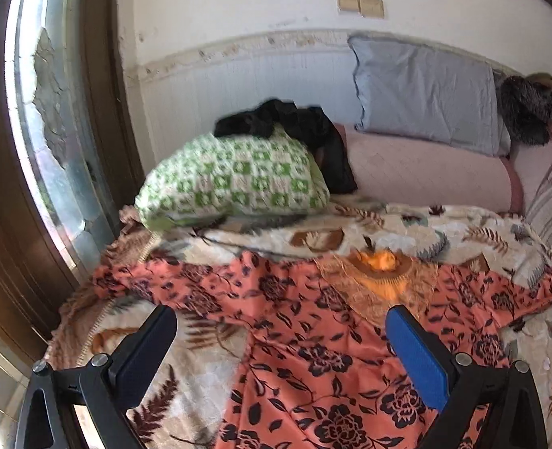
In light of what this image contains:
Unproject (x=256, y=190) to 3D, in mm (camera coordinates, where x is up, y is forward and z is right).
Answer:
(82, 594, -48)

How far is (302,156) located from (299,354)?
484mm

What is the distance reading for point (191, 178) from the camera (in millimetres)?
590

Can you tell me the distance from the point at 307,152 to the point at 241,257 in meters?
0.362

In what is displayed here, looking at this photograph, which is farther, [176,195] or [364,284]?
[176,195]

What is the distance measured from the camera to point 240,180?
590 mm

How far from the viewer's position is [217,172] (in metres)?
0.591

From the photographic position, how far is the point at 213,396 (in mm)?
281

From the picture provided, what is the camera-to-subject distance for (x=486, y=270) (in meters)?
0.437

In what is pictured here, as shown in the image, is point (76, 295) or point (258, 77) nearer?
point (76, 295)

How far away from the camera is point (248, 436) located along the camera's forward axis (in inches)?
8.91

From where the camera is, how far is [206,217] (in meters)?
0.622

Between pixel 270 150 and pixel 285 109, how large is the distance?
0.167 metres

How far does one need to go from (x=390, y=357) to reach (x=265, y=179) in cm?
46.7

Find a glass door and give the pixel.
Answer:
(52, 120)

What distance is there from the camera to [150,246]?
1.997ft

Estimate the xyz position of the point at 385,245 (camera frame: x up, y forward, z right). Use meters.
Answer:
(-0.048, 0.549, 0.261)
